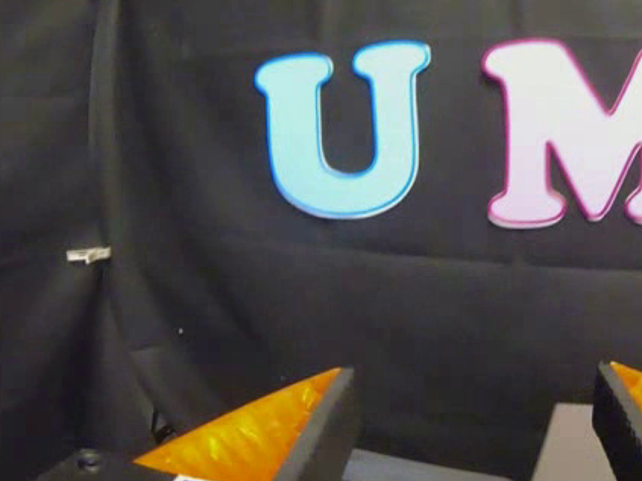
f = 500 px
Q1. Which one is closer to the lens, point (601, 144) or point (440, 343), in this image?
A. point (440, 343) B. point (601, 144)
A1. B

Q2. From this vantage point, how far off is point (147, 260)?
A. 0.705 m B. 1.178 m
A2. B

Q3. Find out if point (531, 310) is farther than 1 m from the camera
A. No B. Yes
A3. A

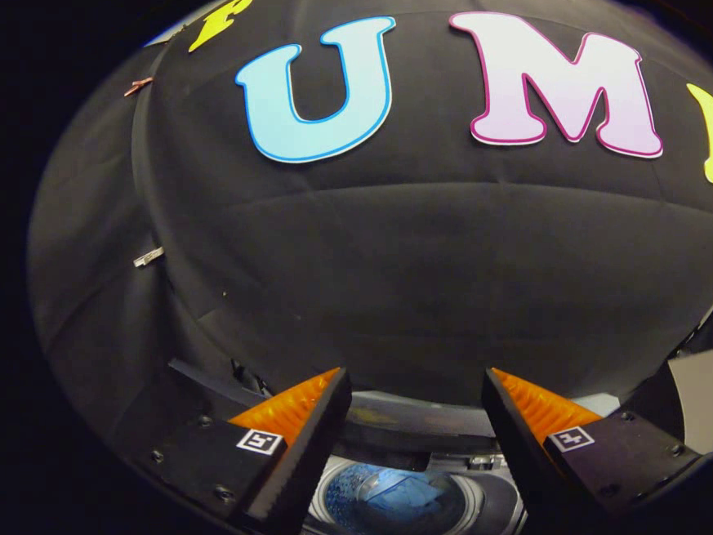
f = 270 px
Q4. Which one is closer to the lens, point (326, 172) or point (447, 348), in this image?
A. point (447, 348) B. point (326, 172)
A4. B

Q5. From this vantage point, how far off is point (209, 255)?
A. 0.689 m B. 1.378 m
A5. A

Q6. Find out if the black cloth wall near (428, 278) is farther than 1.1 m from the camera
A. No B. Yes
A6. A

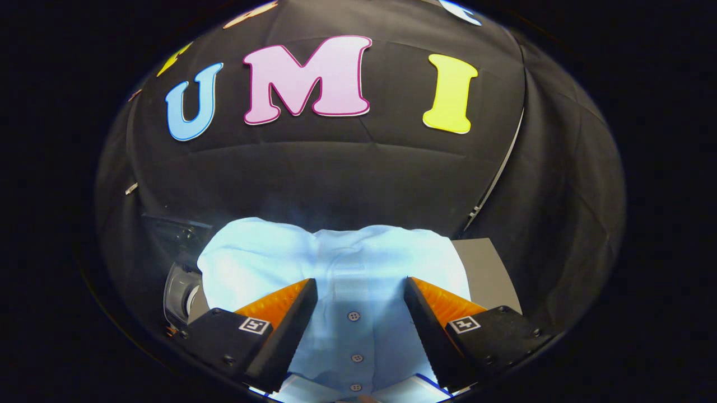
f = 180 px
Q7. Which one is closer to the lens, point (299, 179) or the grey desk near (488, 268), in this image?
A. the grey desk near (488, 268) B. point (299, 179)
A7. A

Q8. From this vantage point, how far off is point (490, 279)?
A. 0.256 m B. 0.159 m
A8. B

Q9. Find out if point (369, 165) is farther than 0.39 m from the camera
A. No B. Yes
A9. B

